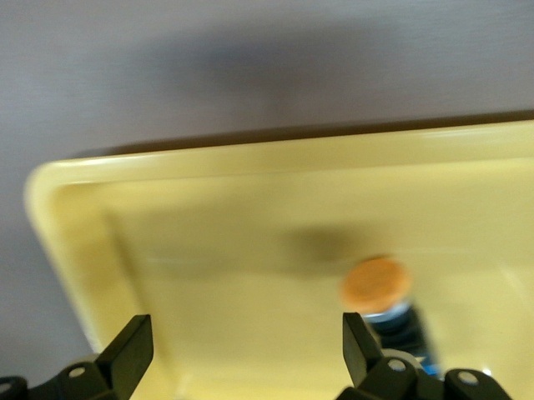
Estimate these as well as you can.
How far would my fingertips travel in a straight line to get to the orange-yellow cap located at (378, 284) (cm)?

Around 7 cm.

